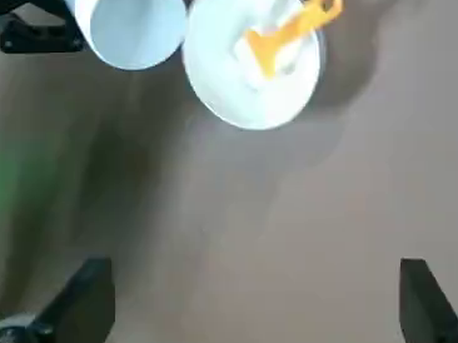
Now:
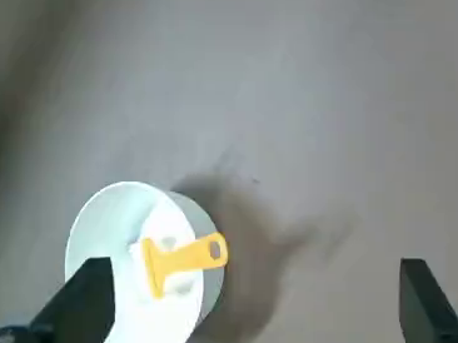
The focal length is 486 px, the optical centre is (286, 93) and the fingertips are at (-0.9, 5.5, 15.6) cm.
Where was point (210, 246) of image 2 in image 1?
[320, 2]
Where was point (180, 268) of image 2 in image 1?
[289, 41]
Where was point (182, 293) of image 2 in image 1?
[287, 73]
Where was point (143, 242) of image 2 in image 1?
[248, 35]
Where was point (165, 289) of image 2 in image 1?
[275, 69]
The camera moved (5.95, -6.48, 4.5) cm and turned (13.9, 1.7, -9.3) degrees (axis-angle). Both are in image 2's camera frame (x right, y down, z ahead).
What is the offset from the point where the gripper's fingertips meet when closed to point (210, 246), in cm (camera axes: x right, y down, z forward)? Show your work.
Same point in image 1: (320, 2)
Lens distortion: small
With the camera's turn undone = (320, 2) rotated by (-13.9, -1.7, 9.3) degrees = (310, 126)
Disparity in y = 126 - 246 = -120 px
Pixels from centre = 126 - 93 = 33 px
Depth = (focal length * move down - pixels from centre * move ahead) / disparity = (486 * (-6.48) - 33 * 4.5) / (-120) = (-3149.28 - 148.5) / (-120) = -3297.78 / (-120) = 27.5 cm
Right of the camera = (x - centre x) * depth / focal length = (210 - 286) * 27.5 / 486 = -4.3 cm
Down from the camera = (y - centre y) * depth / focal length = (246 - 93) * 27.5 / 486 = 8.7 cm
From the fingertips = (right, down, depth) - fingertips = (-4.3, 8.7, 27.5) - (-0.9, 5.5, 15.6) = (-3.4, 3.2, 11.9) cm
Between the fingers? no
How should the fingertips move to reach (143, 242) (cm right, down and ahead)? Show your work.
Same point in image 1: (248, 35)
Lens distortion: small
With the camera's turn undone = (248, 35) rotated by (-13.9, -1.7, 9.3) degrees = (234, 146)
Disparity in y = 146 - 242 = -96 px
Pixels from centre = 146 - 93 = 53 px
Depth = (focal length * move down - pixels from centre * move ahead) / disparity = (486 * (-6.48) - 53 * 4.5) / (-96) = (-3149.28 - 238.5) / (-96) = -3387.78 / (-96) = 35.3 cm
Right of the camera = (x - centre x) * depth / focal length = (143 - 286) * 35.3 / 486 = -10.4 cm
Down from the camera = (y - centre y) * depth / focal length = (242 - 93) * 35.3 / 486 = 10.8 cm
From the fingertips = (right, down, depth) - fingertips = (-10.4, 10.8, 35.3) - (-0.9, 5.5, 15.6) = (-9.5, 5.3, 19.7) cm
Between the fingers? no
